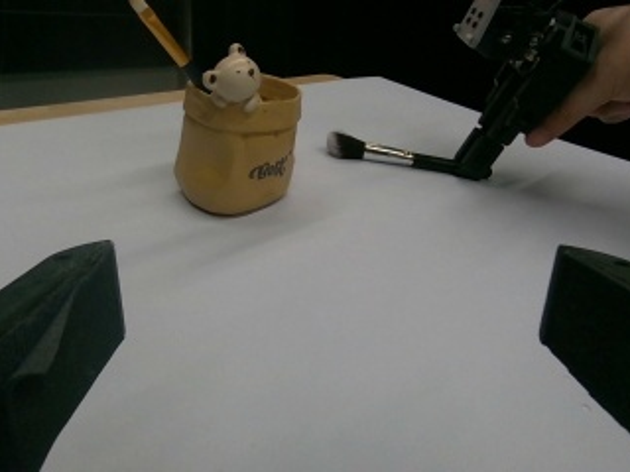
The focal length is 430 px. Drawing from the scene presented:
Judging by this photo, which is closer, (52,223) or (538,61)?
(52,223)

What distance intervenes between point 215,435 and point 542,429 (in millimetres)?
138

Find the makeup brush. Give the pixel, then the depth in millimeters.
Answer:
[382, 154], 398 millimeters

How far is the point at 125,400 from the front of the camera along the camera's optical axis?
0.540ft

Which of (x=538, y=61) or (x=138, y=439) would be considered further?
(x=538, y=61)

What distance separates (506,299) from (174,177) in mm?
244

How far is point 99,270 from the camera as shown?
7.5cm

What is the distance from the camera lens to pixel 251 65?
236 millimetres

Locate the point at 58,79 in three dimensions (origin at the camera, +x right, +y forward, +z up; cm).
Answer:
(-93.8, 149.6, 57.2)

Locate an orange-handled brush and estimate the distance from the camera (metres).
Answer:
[160, 32], 0.227 metres

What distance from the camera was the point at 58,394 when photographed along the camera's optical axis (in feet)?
0.21

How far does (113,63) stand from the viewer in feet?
5.27

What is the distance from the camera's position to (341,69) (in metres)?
1.48

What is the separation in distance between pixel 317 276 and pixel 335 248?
0.03 meters

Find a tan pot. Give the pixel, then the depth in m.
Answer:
(235, 146), 0.260 m

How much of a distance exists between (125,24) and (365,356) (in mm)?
1790

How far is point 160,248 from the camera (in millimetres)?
248

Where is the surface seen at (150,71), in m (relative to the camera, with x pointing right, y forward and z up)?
(-0.677, 1.713, 0.676)

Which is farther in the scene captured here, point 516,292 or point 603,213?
point 603,213

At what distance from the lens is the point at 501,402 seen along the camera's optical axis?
19.5cm
